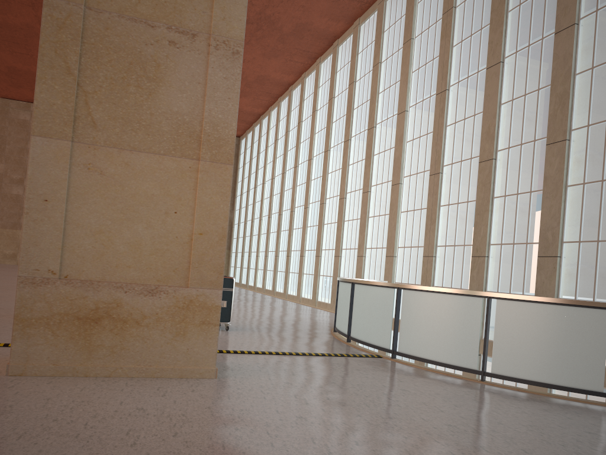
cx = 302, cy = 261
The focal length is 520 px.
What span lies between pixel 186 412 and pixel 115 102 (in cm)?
484

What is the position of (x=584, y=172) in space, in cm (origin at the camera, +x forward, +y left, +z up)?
(1503, -810, 256)

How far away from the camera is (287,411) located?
22.8 feet

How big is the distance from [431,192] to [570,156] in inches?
281

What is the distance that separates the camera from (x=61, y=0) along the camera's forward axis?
780cm

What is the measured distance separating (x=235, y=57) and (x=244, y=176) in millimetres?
51351

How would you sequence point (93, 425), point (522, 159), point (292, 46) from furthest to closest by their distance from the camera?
1. point (292, 46)
2. point (522, 159)
3. point (93, 425)

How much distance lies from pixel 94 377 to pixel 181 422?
2527 mm

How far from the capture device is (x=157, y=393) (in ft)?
24.0

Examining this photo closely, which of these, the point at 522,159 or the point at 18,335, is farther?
the point at 522,159

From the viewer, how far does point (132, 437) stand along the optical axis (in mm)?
5448

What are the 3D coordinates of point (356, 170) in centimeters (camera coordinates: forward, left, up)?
(3027, -310, 525)

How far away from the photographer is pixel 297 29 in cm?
3368

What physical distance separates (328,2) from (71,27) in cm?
2534

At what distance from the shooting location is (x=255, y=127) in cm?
5602

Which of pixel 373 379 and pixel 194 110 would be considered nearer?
pixel 194 110

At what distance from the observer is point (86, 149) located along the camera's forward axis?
796 cm

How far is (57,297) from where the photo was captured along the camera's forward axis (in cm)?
782

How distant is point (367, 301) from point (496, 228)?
7.49 m

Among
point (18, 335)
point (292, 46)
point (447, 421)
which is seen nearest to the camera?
point (447, 421)

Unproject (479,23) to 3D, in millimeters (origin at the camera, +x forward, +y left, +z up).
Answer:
(20422, -6866, 9266)

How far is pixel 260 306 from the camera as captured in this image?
2540cm

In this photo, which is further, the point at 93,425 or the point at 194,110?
the point at 194,110
